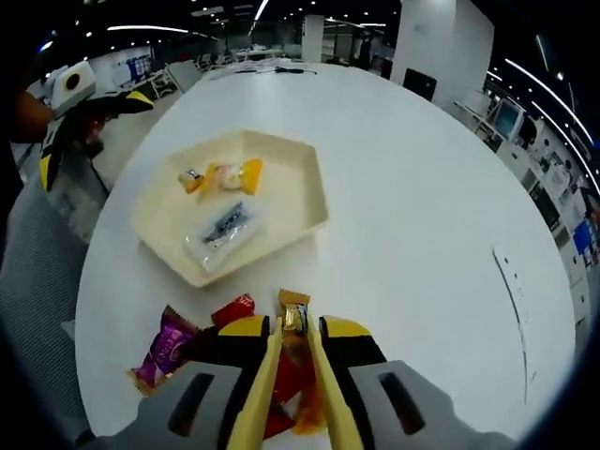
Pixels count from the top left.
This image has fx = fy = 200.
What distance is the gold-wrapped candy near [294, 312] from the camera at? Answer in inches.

~5.2 in.

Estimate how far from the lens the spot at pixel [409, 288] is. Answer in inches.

~6.2 in.

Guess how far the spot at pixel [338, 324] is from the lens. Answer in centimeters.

~9.0 cm.

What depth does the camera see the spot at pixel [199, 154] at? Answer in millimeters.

~238 mm.

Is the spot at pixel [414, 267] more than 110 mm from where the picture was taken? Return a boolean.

True

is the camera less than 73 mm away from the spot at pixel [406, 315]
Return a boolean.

False

